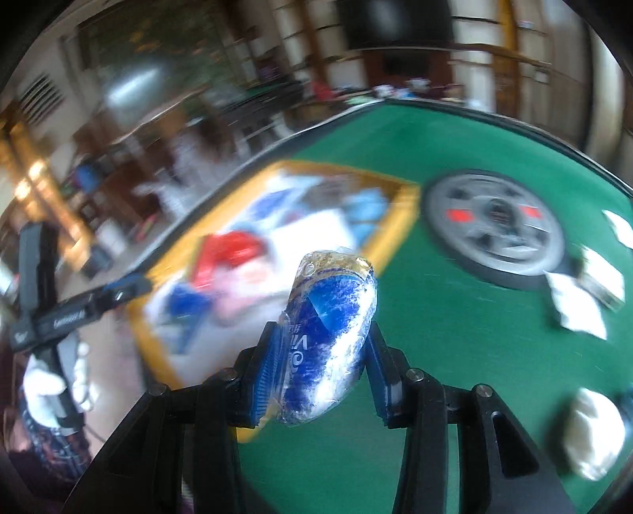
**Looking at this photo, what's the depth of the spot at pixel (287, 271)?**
Its depth is about 22.5 cm.

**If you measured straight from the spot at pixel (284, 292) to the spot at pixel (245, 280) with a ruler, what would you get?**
That's roughly 4.7 cm.

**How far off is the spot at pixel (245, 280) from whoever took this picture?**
Roughly 23.7 cm.

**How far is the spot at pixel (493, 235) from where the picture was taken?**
Around 23.2 cm.

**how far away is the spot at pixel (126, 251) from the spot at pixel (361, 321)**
I get 284.7 cm.

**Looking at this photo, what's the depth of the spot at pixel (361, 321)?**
About 9.7 cm.

